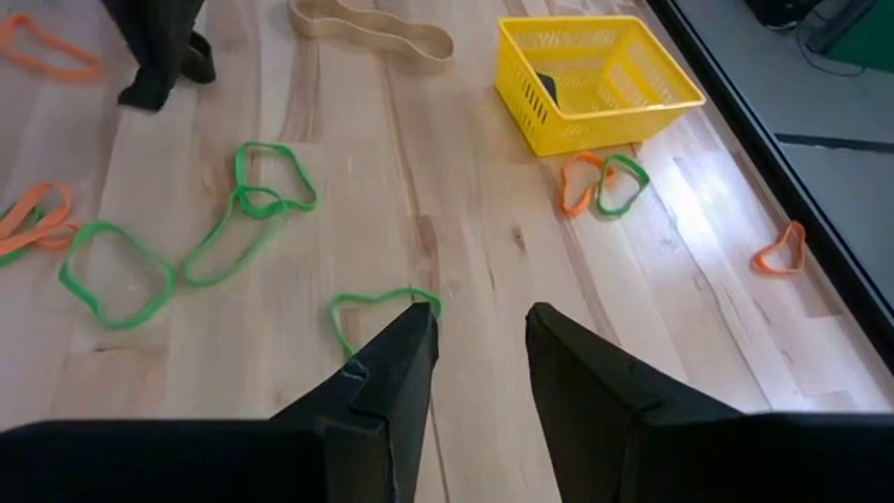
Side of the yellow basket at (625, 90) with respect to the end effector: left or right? right
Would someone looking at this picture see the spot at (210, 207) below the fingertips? no
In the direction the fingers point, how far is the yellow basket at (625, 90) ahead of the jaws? 14.2 inches
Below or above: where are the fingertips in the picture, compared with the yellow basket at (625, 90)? below
